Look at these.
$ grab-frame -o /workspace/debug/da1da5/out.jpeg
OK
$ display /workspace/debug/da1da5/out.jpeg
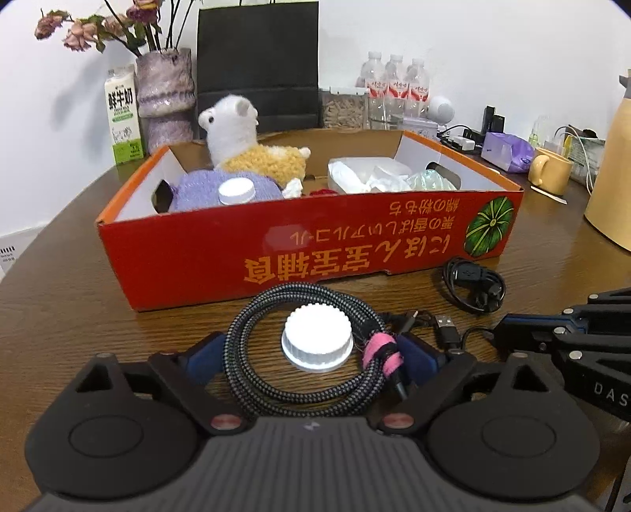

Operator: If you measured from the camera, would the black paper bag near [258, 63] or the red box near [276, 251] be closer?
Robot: the red box
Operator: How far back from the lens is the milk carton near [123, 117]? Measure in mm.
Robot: 500 mm
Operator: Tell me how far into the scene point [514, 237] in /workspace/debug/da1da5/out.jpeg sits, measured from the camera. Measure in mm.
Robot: 286 mm
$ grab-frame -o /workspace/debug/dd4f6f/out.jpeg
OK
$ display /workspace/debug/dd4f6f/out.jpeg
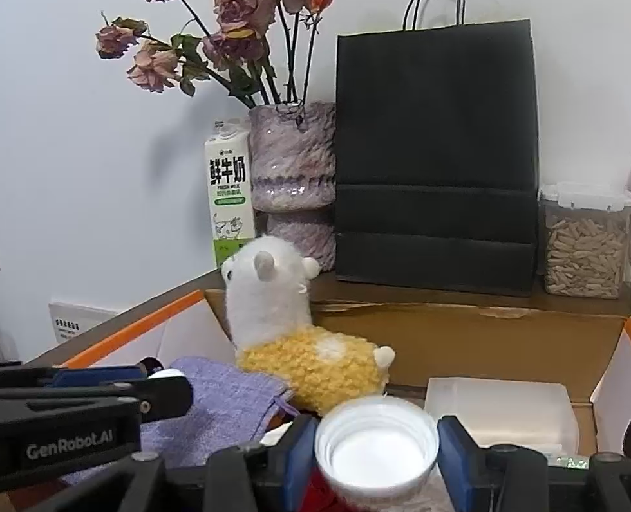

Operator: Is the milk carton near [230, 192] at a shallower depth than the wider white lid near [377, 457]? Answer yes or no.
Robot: no
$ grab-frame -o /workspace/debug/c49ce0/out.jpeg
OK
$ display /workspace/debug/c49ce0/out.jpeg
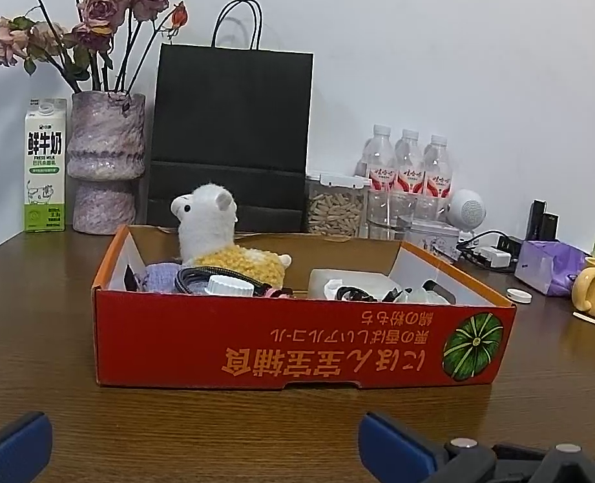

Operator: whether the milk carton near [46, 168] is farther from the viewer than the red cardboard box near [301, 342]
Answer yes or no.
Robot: yes
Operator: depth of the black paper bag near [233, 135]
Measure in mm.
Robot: 773 mm
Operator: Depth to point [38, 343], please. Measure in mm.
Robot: 353 mm
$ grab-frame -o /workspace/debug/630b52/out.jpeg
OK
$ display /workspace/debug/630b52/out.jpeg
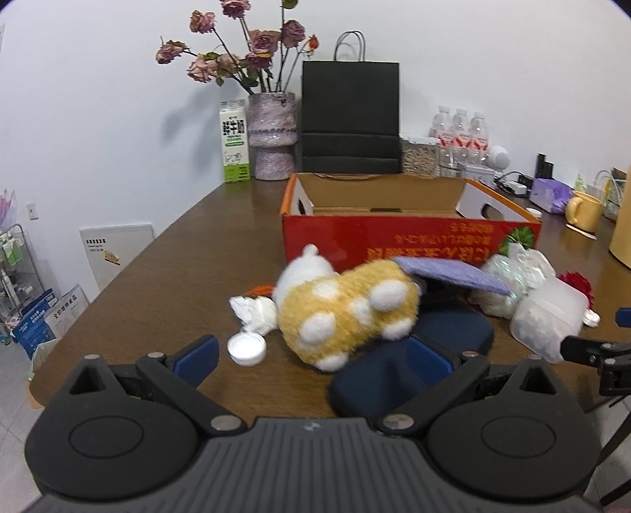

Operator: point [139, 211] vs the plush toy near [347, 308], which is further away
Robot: point [139, 211]
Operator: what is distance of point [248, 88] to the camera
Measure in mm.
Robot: 656 mm
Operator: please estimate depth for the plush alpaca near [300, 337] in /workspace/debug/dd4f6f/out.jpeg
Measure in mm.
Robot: 308 mm
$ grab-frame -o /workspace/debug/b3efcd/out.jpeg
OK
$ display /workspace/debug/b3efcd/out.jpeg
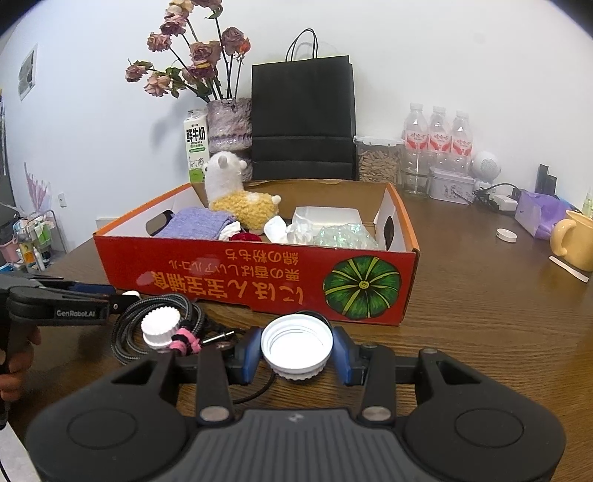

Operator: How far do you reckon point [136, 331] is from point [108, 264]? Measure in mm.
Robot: 101 mm
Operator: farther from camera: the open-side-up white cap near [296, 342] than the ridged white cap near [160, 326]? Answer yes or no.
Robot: no
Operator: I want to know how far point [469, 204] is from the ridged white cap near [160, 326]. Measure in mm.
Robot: 637 mm
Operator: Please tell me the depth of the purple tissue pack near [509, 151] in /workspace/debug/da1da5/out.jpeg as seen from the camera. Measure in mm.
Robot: 507 mm
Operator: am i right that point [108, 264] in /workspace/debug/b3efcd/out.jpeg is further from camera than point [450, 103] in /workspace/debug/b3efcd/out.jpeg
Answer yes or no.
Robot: no
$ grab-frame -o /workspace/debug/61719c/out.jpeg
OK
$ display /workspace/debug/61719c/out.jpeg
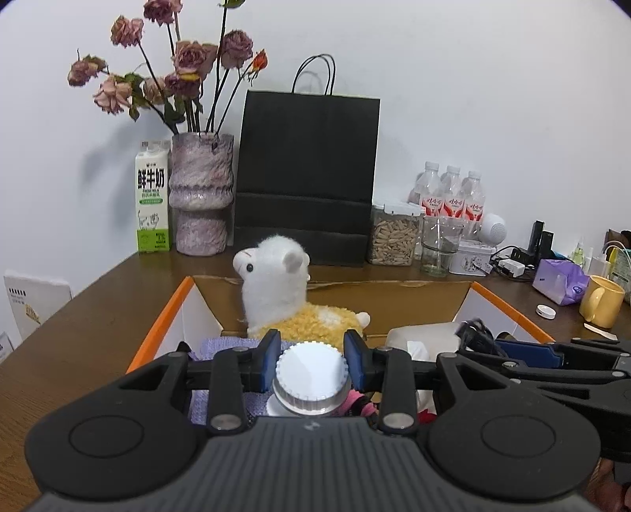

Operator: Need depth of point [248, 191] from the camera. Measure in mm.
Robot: 528 mm
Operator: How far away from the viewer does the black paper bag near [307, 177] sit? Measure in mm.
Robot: 526 mm
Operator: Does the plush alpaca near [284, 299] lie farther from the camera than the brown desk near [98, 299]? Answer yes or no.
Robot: no
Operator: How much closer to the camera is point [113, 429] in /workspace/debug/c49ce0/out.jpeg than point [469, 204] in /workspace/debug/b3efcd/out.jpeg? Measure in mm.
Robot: 273 mm
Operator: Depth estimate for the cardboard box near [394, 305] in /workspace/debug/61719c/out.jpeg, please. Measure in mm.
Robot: 321 mm
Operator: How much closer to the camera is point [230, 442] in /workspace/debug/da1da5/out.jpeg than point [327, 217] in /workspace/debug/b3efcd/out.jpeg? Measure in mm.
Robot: 287 mm
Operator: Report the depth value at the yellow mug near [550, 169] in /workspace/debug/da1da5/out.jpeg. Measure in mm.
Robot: 430 mm
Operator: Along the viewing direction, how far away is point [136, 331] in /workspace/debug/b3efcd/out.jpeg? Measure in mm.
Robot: 223 mm
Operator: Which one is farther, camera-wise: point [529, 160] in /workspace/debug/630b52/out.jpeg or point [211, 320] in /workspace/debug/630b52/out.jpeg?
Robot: point [529, 160] in /workspace/debug/630b52/out.jpeg
